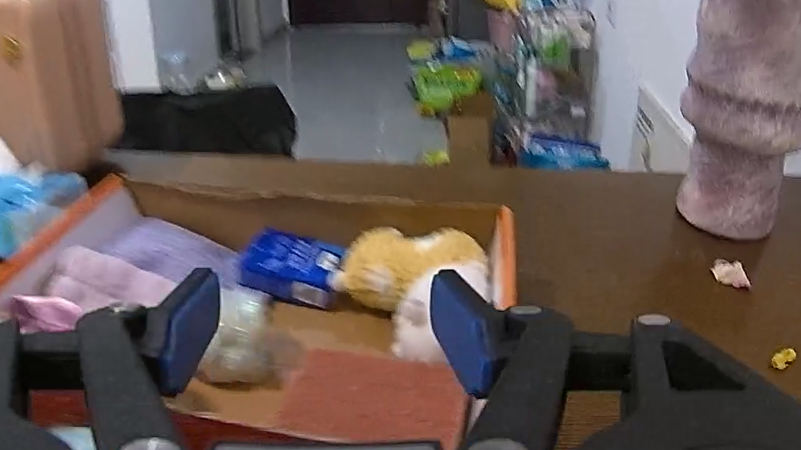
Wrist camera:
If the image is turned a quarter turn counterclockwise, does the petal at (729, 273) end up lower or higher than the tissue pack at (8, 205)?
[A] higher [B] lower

A

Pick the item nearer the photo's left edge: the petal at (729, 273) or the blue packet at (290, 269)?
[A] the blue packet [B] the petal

A

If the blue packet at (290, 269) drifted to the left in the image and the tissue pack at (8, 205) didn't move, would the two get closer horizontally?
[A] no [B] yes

B

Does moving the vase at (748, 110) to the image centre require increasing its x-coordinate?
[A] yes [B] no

B

